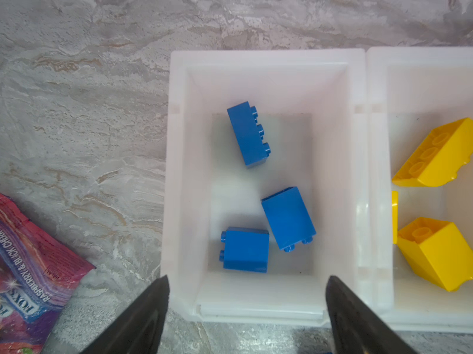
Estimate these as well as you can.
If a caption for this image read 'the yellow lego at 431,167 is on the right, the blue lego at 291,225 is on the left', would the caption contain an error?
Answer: no
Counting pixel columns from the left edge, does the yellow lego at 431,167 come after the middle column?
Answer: yes
